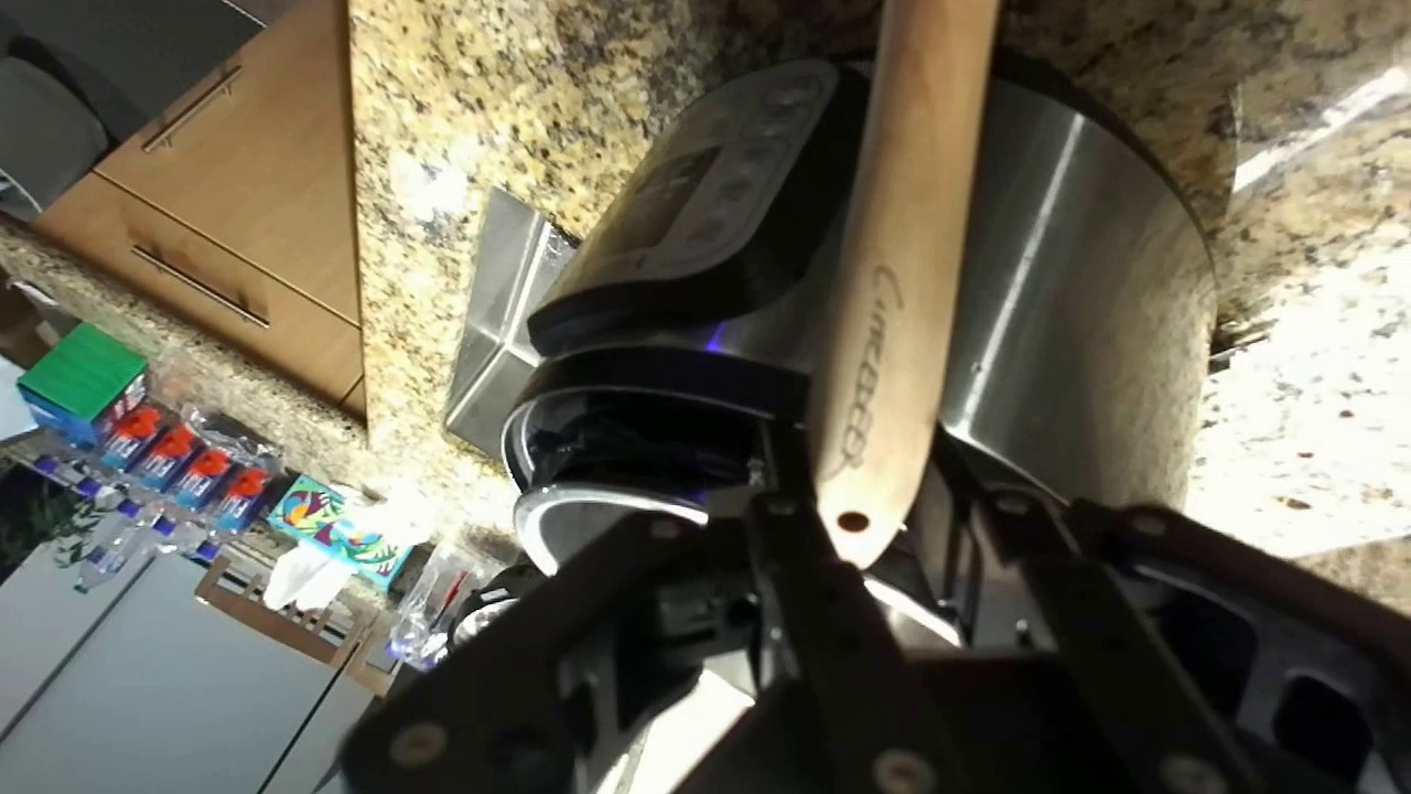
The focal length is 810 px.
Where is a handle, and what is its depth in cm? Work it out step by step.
Location: (879, 373)
Edge pixels: (839, 268), (957, 288)
Size in pixels = √((957 - 839)² + (288 - 268)²) = 120 px
True size ≈ 2.2 cm
Depth = focal length × true size / size in pixels = 810 × 2.2 / 120 = 14.9 cm
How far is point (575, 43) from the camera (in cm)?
38.4
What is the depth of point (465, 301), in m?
0.640
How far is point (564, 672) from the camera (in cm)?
9.2
